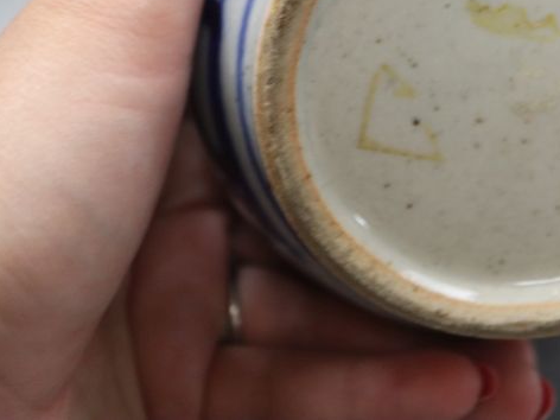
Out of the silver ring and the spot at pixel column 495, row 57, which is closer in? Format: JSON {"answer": "spot at pixel column 495, row 57"}
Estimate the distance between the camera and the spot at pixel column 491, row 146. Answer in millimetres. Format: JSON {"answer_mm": 307}
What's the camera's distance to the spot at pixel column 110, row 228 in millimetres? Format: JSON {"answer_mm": 318}
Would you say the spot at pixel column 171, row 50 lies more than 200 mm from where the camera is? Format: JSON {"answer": true}
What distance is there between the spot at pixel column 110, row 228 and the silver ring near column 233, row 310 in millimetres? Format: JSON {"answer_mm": 55}
